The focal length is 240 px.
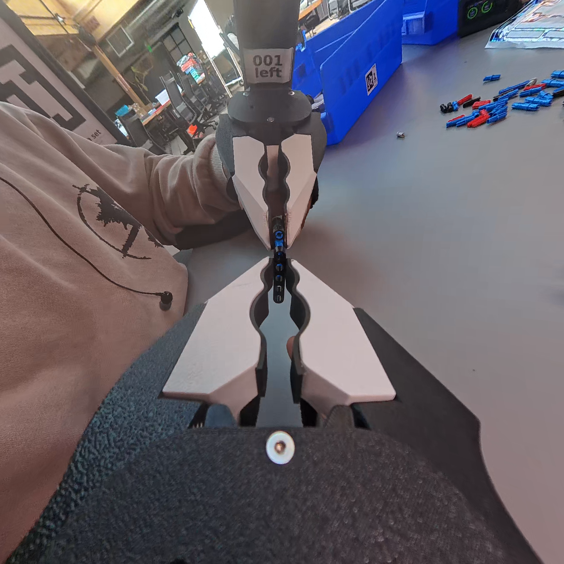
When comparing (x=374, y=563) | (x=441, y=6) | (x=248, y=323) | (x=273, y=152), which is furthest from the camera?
(x=441, y=6)

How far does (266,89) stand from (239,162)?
0.292ft

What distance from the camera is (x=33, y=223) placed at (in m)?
0.21

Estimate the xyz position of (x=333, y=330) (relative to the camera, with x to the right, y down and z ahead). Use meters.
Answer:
(0.018, 0.017, 0.084)

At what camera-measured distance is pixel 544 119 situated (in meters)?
0.21

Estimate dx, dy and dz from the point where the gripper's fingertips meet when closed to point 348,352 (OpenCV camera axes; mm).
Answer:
(21, 37, -77)

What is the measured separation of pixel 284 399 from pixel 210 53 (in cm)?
533.6

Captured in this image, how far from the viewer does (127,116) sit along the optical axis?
9.780ft

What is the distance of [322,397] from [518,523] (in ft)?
0.36

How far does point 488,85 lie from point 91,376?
0.52m

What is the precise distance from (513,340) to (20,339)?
0.32 metres

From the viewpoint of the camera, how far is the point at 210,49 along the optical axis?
3730 millimetres

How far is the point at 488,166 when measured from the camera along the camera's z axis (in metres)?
0.21

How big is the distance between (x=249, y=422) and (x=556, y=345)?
18.7 centimetres

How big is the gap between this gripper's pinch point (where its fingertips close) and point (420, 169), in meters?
0.21

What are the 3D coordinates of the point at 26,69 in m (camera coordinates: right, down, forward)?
(-0.545, -0.454, 0.506)

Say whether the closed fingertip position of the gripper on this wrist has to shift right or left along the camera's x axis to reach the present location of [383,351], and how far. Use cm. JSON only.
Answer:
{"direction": "right", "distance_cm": 3.3}

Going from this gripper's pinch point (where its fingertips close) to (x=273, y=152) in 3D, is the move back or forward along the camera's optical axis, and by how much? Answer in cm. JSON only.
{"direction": "forward", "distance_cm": 6.0}

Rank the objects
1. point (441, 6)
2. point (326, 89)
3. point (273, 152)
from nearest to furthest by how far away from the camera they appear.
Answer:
point (273, 152), point (326, 89), point (441, 6)

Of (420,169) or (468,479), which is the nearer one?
(468,479)

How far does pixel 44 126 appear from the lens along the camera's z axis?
0.931ft

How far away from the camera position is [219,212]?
35.1 cm

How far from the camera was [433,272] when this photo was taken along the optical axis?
17.7 centimetres

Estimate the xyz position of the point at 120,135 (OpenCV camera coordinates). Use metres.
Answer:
(-0.438, -0.396, 0.640)

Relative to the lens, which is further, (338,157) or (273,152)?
(338,157)

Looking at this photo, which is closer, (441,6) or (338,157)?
(338,157)

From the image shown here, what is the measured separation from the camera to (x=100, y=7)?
4393 mm
